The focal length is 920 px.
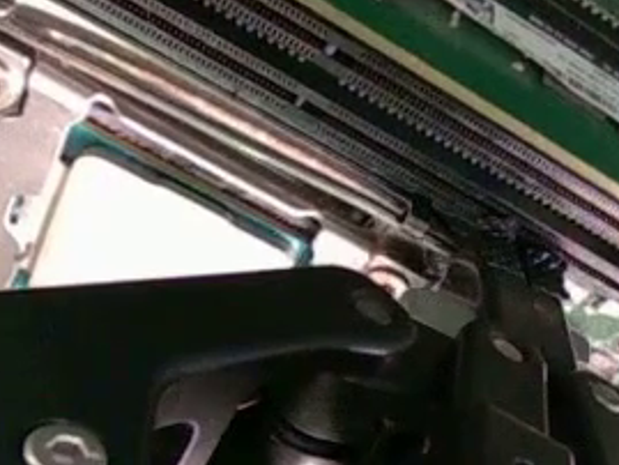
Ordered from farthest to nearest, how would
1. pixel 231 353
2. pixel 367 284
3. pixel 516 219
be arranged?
pixel 516 219
pixel 367 284
pixel 231 353

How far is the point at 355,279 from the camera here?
0.118m

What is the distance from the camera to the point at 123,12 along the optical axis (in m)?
0.136

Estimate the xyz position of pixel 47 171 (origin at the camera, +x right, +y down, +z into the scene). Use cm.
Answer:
(-4.1, -0.9, 15.6)

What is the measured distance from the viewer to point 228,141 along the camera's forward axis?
149mm

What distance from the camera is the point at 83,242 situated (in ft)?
0.534

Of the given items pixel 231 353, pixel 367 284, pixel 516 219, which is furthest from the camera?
pixel 516 219

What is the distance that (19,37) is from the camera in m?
0.145

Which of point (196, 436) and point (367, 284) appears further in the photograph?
point (367, 284)

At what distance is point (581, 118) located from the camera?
0.106 m

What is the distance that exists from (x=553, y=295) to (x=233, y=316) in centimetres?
5.7

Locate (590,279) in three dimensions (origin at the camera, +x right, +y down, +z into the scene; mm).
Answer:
(47, 8, 149)

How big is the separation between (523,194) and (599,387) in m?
0.036

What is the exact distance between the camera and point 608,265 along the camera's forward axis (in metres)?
0.145

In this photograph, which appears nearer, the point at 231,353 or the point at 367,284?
the point at 231,353

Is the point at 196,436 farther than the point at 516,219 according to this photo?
No

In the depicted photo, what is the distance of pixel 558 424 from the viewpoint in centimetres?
11.3

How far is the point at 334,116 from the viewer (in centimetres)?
13.9

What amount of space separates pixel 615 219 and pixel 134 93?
76 millimetres

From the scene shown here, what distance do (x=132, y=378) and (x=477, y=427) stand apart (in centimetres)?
3.4

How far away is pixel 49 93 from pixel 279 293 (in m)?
0.058

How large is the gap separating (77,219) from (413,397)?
0.076 metres

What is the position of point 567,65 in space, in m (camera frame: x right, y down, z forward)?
(0.031, -0.020, 0.111)
